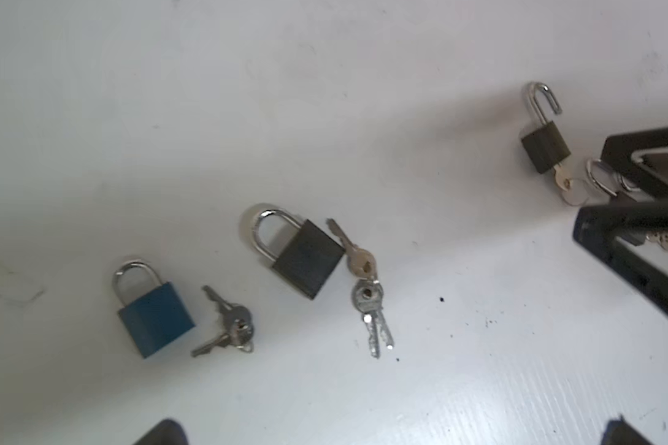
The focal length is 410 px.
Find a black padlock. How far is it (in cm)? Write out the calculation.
Pixel: (308, 258)
Endpoints: (274, 270), (311, 222)
Span in the image = sqrt((311 - 274)^2 + (270 - 222)^2) = 61 px
Actual span ≈ 3.1 cm
Distance from the camera = focal length * actual span / span in the image = 410 * 3.1 / 61 = 20.8 cm
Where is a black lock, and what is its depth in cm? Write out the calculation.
Pixel: (545, 146)
Endpoints: (533, 82), (550, 169)
Span in the image = sqrt((550 - 533)^2 + (169 - 82)^2) = 89 px
Actual span ≈ 6.9 cm
Distance from the camera = focal length * actual span / span in the image = 410 * 6.9 / 89 = 31.8 cm
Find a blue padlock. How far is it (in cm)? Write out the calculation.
Pixel: (157, 320)
Endpoints: (124, 262), (170, 342)
Span in the image = sqrt((170 - 124)^2 + (342 - 262)^2) = 92 px
Actual span ≈ 4.4 cm
Distance from the camera = focal length * actual span / span in the image = 410 * 4.4 / 92 = 19.6 cm
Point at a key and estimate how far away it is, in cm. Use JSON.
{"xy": [369, 292], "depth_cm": 23.9}
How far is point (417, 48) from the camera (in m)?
0.289
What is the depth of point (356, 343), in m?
0.230
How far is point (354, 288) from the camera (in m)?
0.237
